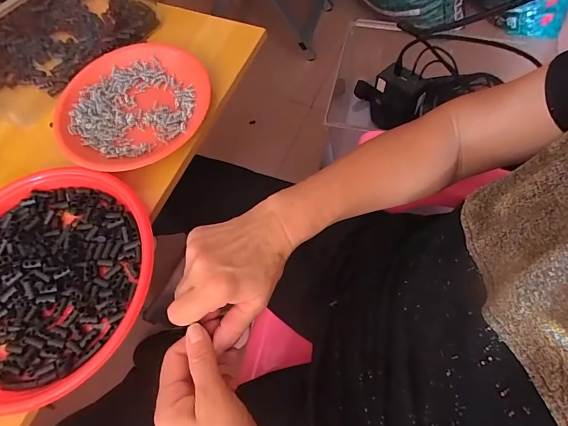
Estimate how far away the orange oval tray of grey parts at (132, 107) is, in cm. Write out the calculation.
Edge pixels: (54, 108), (209, 108)
True size ≈ 20.2 cm
Apparent size = 209 - 54 = 155 px
Focal length ≈ 370 px
Depth = focal length * true size / apparent size = 370 * 20.2 / 155 = 48.2 cm
